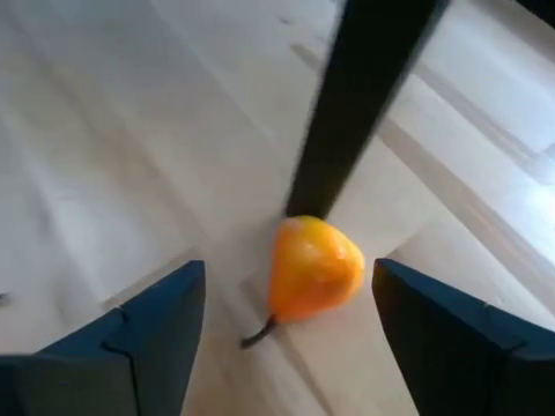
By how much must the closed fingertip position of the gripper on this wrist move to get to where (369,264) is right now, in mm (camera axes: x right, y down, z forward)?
(29, 3, 35)

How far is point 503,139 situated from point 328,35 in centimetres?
10.1

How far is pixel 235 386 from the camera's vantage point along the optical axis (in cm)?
12.1

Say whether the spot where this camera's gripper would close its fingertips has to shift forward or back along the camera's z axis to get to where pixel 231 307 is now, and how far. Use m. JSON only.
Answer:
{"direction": "forward", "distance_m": 0.022}

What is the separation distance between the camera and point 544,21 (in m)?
0.222

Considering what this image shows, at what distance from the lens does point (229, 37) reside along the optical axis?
194 millimetres

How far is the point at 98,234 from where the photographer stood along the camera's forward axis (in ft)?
0.457

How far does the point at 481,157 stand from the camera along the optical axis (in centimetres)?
17.3

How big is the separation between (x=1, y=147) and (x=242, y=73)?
4.40 inches

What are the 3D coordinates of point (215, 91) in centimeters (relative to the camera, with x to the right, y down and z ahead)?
(-2.9, -5.5, 17.6)

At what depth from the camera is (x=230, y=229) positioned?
0.145 m

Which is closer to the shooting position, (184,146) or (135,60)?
(184,146)

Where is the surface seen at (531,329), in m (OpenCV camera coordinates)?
(0.044, 0.021, 0.066)

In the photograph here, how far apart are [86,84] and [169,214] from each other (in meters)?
0.081

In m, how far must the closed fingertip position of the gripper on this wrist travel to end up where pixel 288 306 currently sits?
0.018

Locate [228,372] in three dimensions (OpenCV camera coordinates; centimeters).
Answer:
(-1.6, 5.4, 12.2)

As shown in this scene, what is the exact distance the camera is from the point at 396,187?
161 millimetres

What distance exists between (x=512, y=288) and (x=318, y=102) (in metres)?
0.113

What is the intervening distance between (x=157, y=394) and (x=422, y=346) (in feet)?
0.181

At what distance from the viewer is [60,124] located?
16.0 centimetres

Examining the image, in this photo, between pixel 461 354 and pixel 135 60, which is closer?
pixel 461 354

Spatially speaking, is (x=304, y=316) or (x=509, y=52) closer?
(x=304, y=316)

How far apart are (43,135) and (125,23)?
3.06 inches

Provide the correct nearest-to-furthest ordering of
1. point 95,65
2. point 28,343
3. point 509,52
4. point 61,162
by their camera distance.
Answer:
point 28,343 < point 61,162 < point 95,65 < point 509,52

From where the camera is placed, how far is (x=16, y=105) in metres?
0.162

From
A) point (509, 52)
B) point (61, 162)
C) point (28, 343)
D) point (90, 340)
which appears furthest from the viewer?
point (509, 52)

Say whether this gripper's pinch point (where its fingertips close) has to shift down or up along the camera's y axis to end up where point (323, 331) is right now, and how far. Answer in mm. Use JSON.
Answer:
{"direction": "down", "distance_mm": 24}
